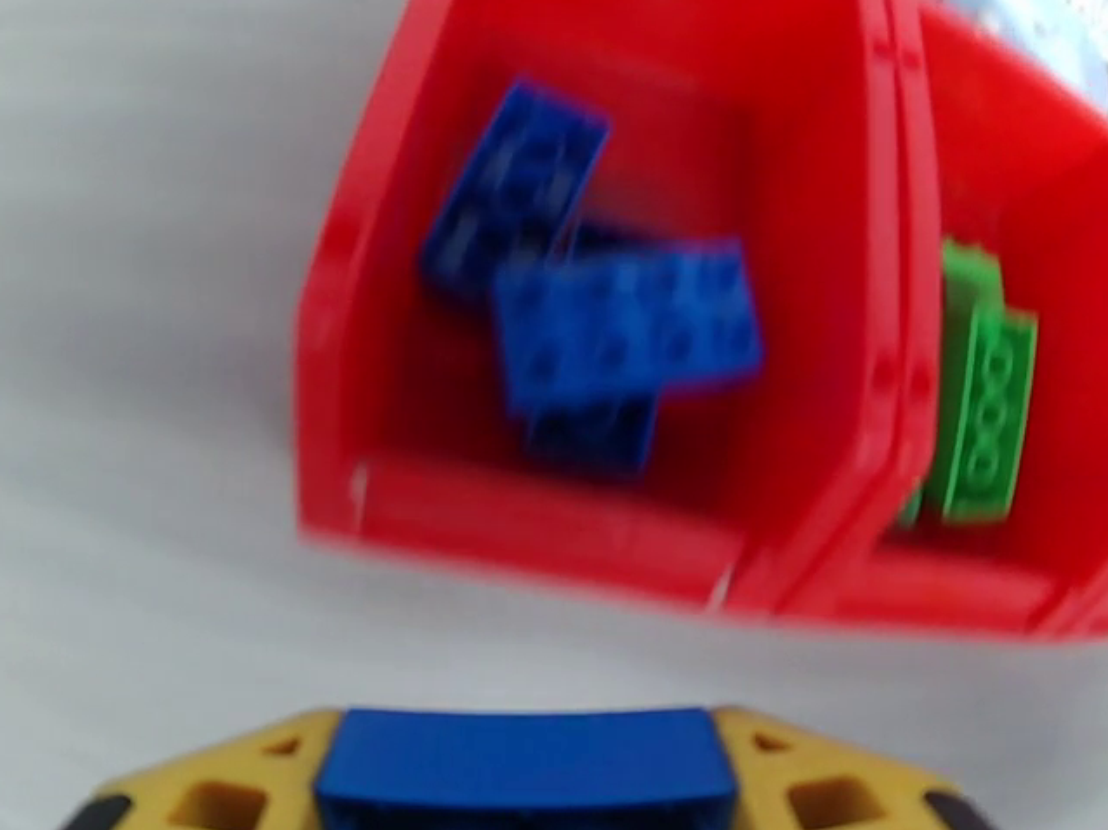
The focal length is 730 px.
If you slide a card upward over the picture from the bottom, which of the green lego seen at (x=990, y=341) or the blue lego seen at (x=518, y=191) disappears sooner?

The green lego.

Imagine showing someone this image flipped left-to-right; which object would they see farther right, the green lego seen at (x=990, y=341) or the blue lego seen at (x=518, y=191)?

The blue lego.

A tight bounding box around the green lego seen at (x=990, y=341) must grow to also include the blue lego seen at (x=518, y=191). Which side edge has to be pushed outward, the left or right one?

Left.

